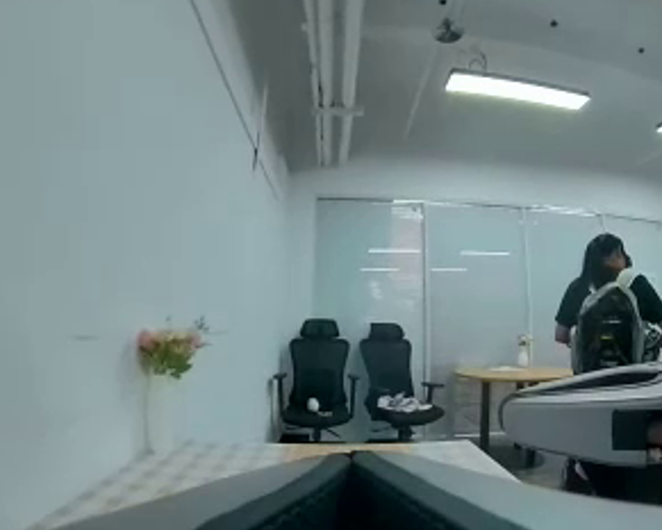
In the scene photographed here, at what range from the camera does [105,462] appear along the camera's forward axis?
610 millimetres

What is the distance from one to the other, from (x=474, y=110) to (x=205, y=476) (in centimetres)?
385.0

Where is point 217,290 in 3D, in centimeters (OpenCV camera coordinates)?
(-47.7, 10.1, 139.9)

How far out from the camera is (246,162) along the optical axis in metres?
1.800

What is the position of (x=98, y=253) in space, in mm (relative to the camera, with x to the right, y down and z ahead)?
(-498, -31, 662)

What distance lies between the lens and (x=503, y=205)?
10.520 feet

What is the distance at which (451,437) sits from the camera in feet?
9.191

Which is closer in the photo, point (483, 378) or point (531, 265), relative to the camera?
point (483, 378)

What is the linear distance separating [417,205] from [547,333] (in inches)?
70.51

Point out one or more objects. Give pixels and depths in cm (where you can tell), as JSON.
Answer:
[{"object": "flower vase", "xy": [162, 385], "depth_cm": 80.5}, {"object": "person", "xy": [603, 262]}, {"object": "tabletop", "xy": [187, 467], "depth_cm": 70.7}]

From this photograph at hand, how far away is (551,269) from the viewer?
10.171ft

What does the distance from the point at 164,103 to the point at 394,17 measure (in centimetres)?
232.3

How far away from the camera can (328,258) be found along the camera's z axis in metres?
3.138

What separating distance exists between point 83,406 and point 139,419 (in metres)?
0.234

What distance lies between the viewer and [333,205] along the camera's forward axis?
323.1 cm

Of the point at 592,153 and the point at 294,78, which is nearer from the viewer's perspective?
the point at 294,78

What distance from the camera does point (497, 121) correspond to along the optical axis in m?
3.345
